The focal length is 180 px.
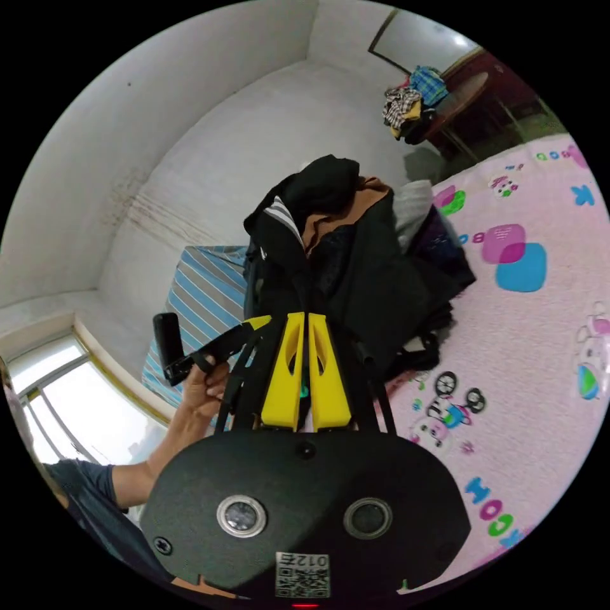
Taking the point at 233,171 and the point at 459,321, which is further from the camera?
the point at 233,171

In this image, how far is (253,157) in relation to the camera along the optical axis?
1185 millimetres

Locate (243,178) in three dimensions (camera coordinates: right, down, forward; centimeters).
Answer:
(-52.1, -110.6, 122.6)

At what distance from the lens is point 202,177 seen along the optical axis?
44.86 inches

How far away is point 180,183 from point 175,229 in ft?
1.39

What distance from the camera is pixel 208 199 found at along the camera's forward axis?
1.21 metres

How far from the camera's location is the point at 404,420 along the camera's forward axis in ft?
1.03

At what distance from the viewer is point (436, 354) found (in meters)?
0.32

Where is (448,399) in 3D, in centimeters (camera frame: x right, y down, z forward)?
(27.7, 17.3, 25.3)

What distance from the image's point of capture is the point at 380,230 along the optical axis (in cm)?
32.5

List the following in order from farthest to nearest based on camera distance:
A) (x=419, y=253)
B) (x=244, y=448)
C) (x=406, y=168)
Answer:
1. (x=406, y=168)
2. (x=419, y=253)
3. (x=244, y=448)

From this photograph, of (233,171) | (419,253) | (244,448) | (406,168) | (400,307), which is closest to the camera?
(244,448)

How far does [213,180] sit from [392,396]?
1.83m

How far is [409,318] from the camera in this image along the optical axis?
0.29 metres

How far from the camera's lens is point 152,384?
887mm

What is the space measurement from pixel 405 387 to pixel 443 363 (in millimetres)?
106

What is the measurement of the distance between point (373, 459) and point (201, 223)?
66.14 inches

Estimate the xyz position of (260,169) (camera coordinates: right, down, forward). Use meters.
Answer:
(-0.380, -1.194, 1.232)

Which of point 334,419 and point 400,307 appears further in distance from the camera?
point 400,307

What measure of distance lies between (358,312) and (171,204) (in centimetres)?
176.1

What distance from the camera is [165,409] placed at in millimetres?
984

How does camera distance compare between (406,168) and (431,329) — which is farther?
(406,168)

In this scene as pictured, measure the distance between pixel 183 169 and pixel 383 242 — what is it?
182.3cm
